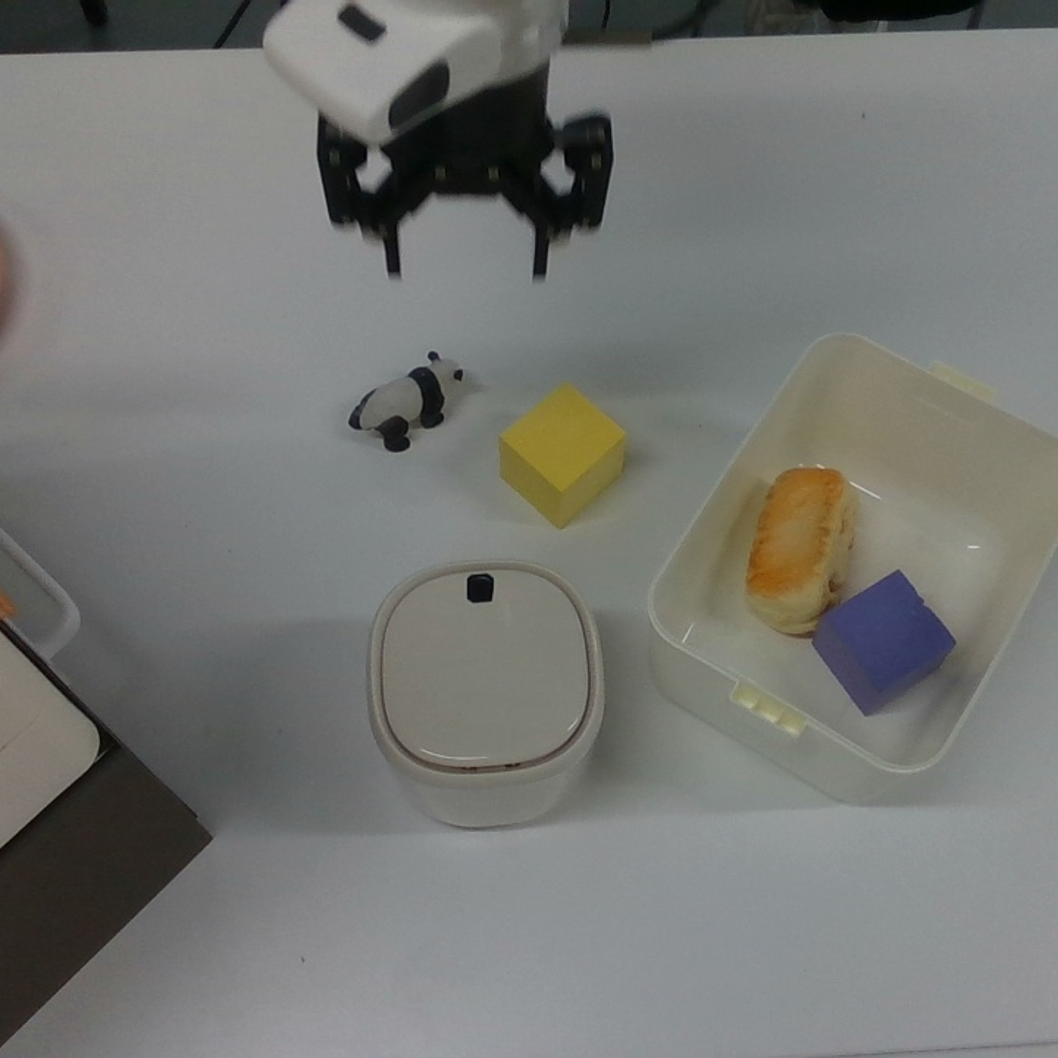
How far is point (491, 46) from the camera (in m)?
0.525
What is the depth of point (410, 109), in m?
0.525
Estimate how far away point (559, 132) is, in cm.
63.3
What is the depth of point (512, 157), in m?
0.633
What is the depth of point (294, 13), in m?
0.519
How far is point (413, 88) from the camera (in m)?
0.516
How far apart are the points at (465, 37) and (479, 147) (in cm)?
7.9
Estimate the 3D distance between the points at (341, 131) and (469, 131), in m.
0.078
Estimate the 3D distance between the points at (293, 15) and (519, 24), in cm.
9.0
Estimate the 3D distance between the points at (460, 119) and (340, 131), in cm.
7.9
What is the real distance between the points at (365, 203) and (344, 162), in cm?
3.9
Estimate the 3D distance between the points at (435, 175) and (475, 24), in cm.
12.5
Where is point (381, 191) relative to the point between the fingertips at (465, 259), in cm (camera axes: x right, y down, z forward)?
-3.9, -2.5, -4.6
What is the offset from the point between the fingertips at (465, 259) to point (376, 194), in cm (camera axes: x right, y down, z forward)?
-4.1, -2.3, -4.8
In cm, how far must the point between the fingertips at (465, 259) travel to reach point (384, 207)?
7.1
